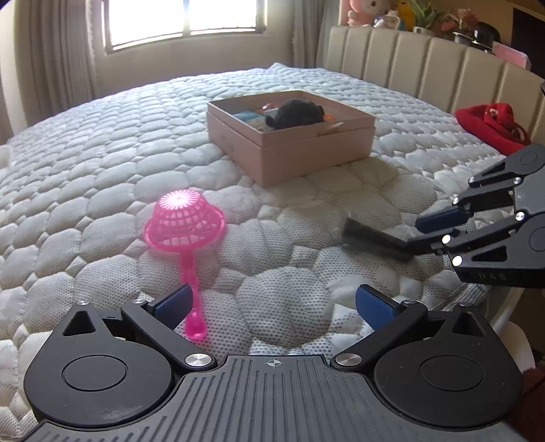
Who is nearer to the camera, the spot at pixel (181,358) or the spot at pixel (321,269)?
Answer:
spot at pixel (181,358)
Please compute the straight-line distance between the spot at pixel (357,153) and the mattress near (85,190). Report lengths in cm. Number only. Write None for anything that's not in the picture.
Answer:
40.7
